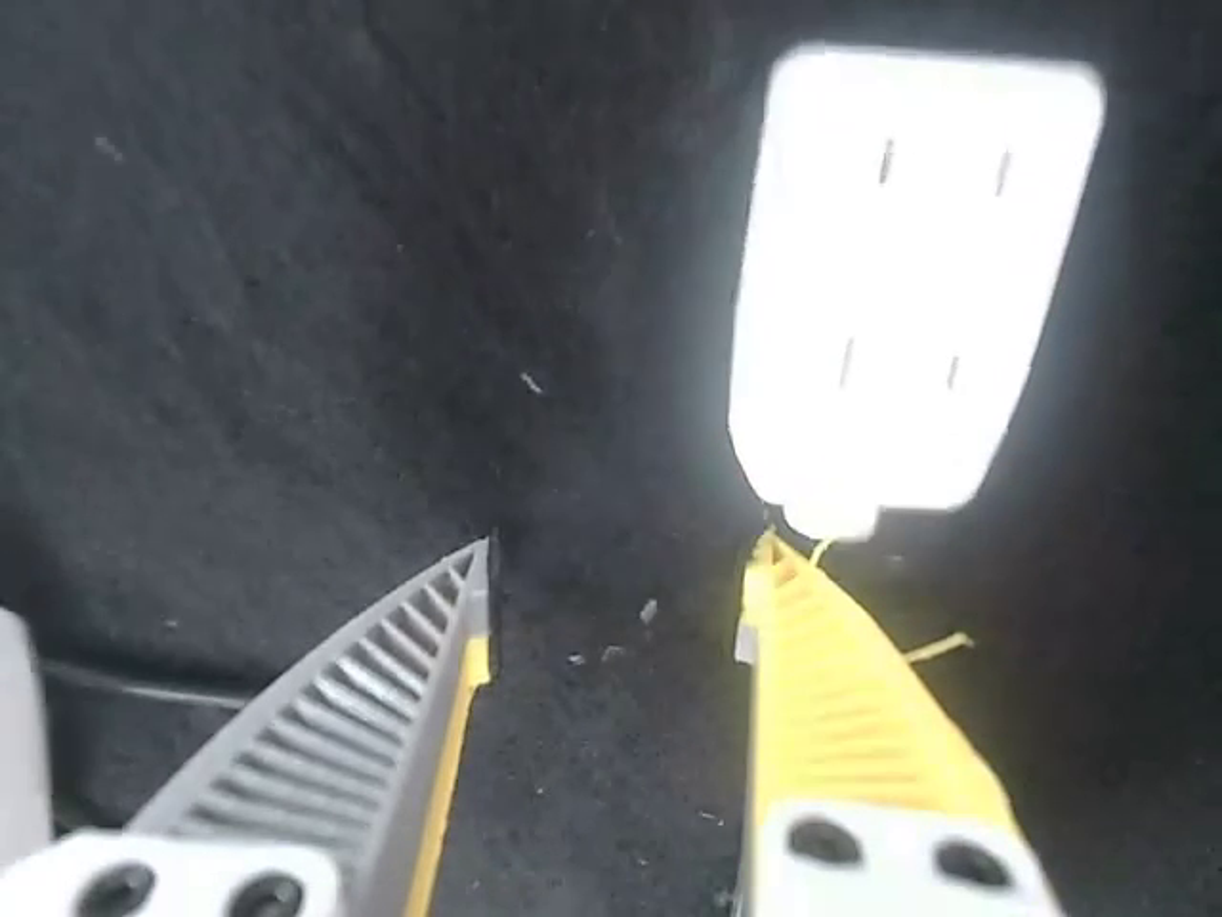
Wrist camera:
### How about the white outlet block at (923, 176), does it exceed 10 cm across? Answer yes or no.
No

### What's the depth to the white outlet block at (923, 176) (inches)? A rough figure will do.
About 4 in

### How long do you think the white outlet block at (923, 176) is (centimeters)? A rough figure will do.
About 6 cm

